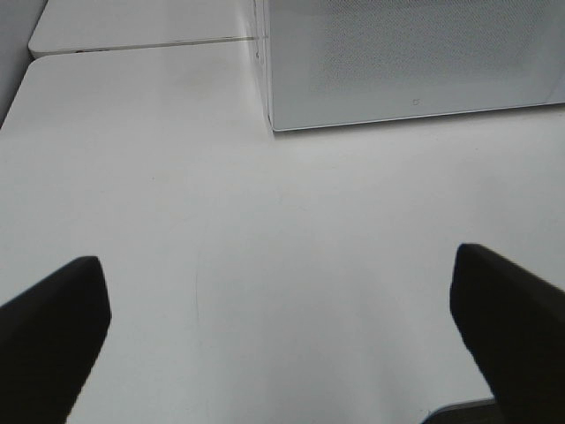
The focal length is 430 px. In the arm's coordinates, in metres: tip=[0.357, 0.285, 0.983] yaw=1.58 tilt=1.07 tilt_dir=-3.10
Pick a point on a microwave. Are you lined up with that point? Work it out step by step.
Microwave: pixel (342, 62)
Where the gripper would land, going straight down: below the picture
Gap right in the picture ≈ 0.062 m
Gap up in the picture ≈ 0.354 m
Picture right, in the arm's axes = (cos(yaw), sin(yaw)) = (cos(1.58), sin(1.58)) = (-0.009, 1.000)
Picture up, in the arm's axes = (-sin(yaw), cos(yaw)) = (-1.000, -0.009)
Move = gap right × picture right + gap up × picture up = 0.062 × (-0.009, 1.000) + 0.354 × (-1.000, -0.009) = (-0.355, 0.059) m
New position = tip + move = (0.357, 0.285) + (-0.355, 0.059) = (0.002, 0.344) m
Length of the move = √((-0.355)² + 0.059²) = 0.360 m
Lined up (within 0.02 m)? 0.360 ≥ 0.02, so no
